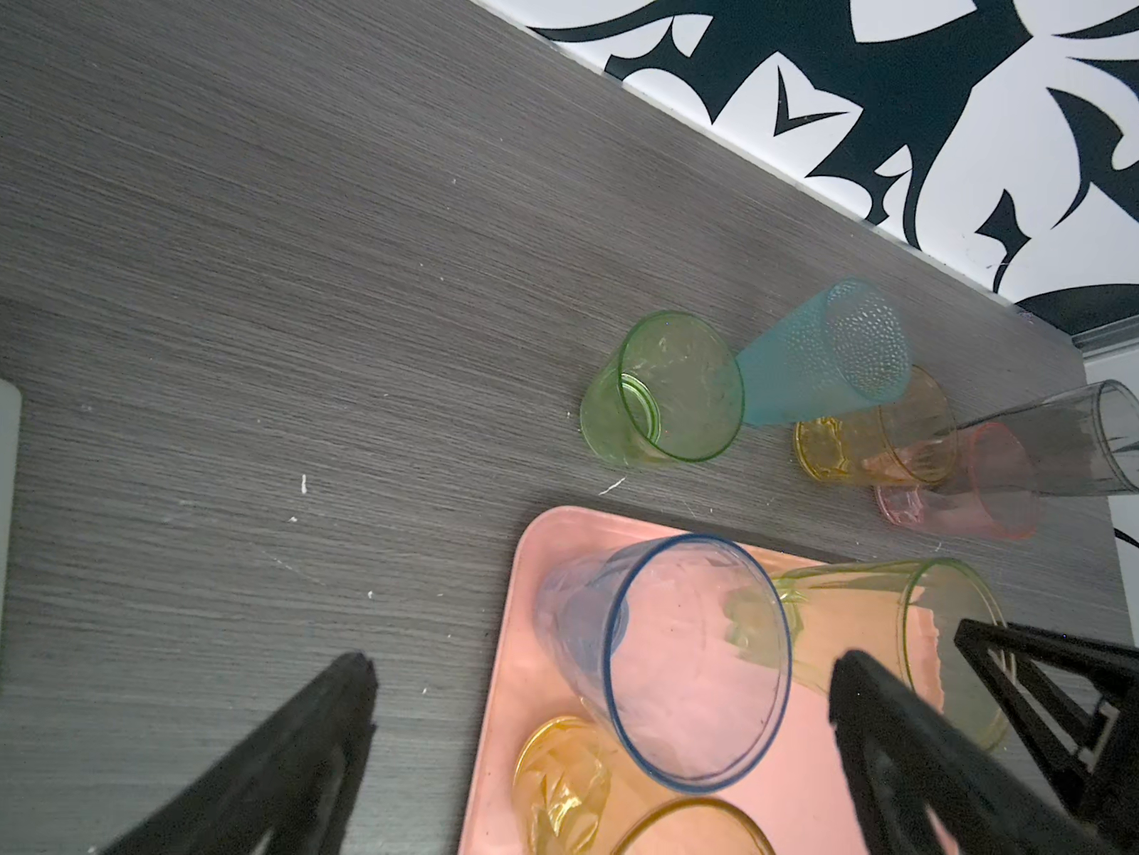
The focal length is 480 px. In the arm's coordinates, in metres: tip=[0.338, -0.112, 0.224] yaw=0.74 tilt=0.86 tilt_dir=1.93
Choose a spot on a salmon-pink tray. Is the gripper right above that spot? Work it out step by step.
Salmon-pink tray: at (792, 794)
Spot straight below the gripper: (451, 613)
Gap right in the image ≈ 0.242 m
Gap up in the image ≈ -0.118 m
Image right, in the arm's axes = (cos(yaw), sin(yaw)) = (cos(0.74), sin(0.74)) = (0.738, 0.674)
Image up, in the arm's axes = (-sin(yaw), cos(yaw)) = (-0.674, 0.738)
Move = gap right × image right + gap up × image up = 0.242 × (0.738, 0.674) + (-0.118) × (-0.674, 0.738) = (0.258, 0.076) m
Target = tip + move = (0.338, -0.112) + (0.258, 0.076) = (0.596, -0.036) m
Length of the move = √(0.258² + 0.076²) = 0.269 m
Lined up (within 0.02 m)? 0.269 ≥ 0.02, so no
